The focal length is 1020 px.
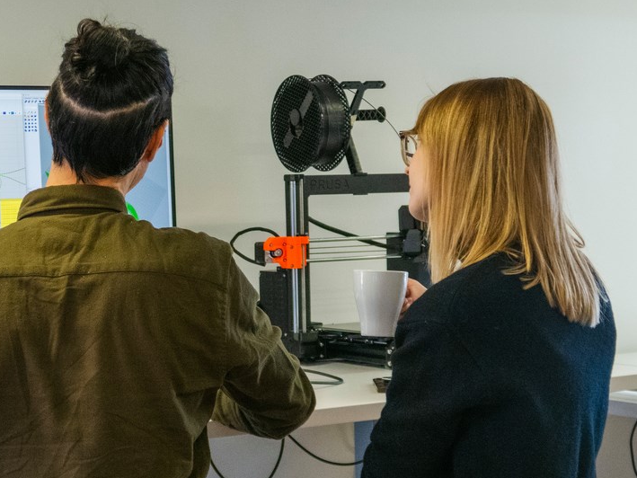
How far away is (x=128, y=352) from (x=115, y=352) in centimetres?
1

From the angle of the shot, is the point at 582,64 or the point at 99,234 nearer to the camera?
the point at 99,234

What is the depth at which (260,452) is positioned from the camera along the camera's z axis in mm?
2541

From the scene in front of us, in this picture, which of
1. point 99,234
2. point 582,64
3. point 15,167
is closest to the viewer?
point 99,234

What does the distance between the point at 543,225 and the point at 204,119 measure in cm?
127

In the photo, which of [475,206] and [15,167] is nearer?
[475,206]

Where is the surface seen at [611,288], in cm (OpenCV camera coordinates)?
(83, 14, 297)

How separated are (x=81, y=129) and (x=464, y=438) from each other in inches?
22.2

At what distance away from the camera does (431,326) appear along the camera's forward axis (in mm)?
1173

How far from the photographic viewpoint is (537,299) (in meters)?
1.19

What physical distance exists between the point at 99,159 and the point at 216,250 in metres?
0.17

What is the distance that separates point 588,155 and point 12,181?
5.52 feet

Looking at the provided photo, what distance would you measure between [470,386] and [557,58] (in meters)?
1.89

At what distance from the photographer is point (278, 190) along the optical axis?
2493mm

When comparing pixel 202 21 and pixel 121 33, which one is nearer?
pixel 121 33

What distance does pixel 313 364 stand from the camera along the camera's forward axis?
2.10 m

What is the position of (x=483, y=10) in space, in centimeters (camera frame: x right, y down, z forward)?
(43, -60, 275)

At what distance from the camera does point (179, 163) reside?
235 cm

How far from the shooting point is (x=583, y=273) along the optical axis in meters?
1.28

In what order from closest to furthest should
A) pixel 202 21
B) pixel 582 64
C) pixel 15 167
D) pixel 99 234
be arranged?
pixel 99 234, pixel 15 167, pixel 202 21, pixel 582 64

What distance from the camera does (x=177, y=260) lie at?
113 cm

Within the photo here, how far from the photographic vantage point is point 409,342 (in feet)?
3.93

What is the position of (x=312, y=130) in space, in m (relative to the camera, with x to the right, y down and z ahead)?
(-0.01, -0.21, 2.01)
